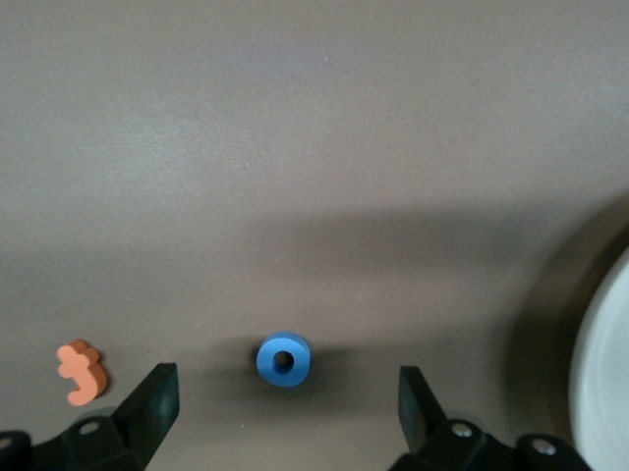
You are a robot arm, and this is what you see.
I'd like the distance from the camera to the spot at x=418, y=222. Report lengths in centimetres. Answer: 17.3
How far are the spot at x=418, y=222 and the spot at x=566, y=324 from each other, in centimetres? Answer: 8.4
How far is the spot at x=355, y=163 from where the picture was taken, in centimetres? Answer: 17.2
